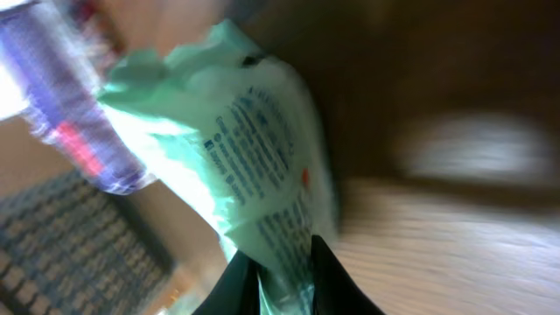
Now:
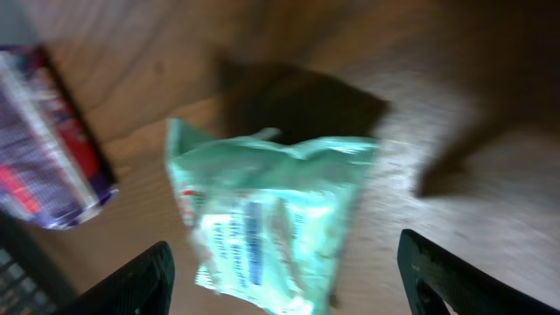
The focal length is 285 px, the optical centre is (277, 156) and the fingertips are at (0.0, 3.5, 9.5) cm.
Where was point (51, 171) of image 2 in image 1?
[106, 133]
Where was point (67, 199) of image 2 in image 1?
[125, 161]
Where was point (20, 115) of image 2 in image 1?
[72, 71]
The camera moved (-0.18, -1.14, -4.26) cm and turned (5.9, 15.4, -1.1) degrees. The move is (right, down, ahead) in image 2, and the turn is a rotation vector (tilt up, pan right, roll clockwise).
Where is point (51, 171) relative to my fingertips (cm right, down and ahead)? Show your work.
Same point in image 1: (106, 133)
Lens distortion: small
Without the rotation = (106, 133) rotated by (-5.9, -15.4, 1.1) degrees = (-20, 156)
Disparity in x = -20 - 51 = -71 px
Pixels from centre = -20 - 277 = -297 px
Depth = (focal length * move right - pixels from centre * move ahead) / disparity = (285 * (-0.18) - (-297) * (-4.26)) / (-71) = (-51.3 - 1265.22) / (-71) = -1316.52 / (-71) = 18.5 cm
Right of the camera: about -14.9 cm
Down from the camera: about 1.0 cm
From the fingertips = (right, down, depth) - fingertips = (-14.9, 1.0, 18.5) - (0.0, 3.5, 9.5) = (-14.9, -2.5, 9.0) cm
Between the fingers? no
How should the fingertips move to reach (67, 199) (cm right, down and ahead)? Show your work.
Same point in image 1: (125, 161)
Lens distortion: small
Without the rotation = (125, 161) rotated by (-5.9, -15.4, 1.1) degrees = (5, 191)
Disparity in x = 5 - 67 = -62 px
Pixels from centre = 5 - 277 = -272 px
Depth = (focal length * move right - pixels from centre * move ahead) / disparity = (285 * (-0.18) - (-272) * (-4.26)) / (-62) = (-51.3 - 1158.72) / (-62) = -1210.02 / (-62) = 19.5 cm
Right of the camera = (x - centre x) * depth / focal length = (67 - 277) * 19.5 / 285 = -14.4 cm
Down from the camera = (y - centre y) * depth / focal length = (199 - 156) * 19.5 / 285 = 2.9 cm
From the fingertips = (right, down, depth) - fingertips = (-14.4, 2.9, 19.5) - (0.0, 3.5, 9.5) = (-14.4, -0.6, 10.0) cm
Between the fingers? no
